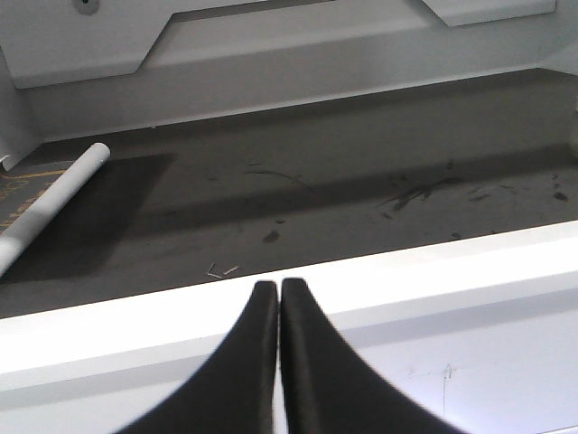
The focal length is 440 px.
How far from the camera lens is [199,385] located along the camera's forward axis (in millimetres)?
70

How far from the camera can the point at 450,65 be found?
1.07m

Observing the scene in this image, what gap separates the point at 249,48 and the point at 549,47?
28.00 inches

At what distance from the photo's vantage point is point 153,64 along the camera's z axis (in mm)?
999

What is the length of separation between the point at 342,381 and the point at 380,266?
0.33m

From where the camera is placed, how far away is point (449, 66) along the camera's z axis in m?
1.07

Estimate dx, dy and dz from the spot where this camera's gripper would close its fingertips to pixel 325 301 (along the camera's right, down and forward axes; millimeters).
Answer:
(38, 55, 243)

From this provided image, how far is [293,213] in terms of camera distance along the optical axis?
550 millimetres

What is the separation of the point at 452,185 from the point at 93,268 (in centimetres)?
44.2

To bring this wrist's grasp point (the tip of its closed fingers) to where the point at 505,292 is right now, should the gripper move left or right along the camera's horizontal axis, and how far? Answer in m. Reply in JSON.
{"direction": "right", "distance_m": 0.187}

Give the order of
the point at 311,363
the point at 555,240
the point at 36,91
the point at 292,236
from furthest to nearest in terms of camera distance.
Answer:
the point at 36,91 > the point at 292,236 > the point at 555,240 > the point at 311,363

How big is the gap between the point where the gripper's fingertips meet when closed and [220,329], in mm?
248

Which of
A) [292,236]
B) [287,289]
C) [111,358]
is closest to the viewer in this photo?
[287,289]

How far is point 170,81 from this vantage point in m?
1.02

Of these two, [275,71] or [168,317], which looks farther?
[275,71]

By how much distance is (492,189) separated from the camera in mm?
540

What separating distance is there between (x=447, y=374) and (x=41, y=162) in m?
0.84

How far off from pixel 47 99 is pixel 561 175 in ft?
3.29

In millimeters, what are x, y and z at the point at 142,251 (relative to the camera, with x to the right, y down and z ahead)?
(-157, 62, 511)

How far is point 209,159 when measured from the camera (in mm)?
787

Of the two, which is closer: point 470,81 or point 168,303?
point 168,303

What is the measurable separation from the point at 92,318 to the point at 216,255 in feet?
0.47

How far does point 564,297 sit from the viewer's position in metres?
0.40

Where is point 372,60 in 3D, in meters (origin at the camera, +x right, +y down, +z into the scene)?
(0.221, -0.324, 1.046)

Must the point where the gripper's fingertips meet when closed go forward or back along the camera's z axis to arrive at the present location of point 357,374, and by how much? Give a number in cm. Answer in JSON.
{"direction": "back", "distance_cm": 4.8}

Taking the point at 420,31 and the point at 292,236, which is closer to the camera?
the point at 292,236

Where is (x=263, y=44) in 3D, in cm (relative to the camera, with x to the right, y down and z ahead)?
(-3.5, -34.7, 100.6)
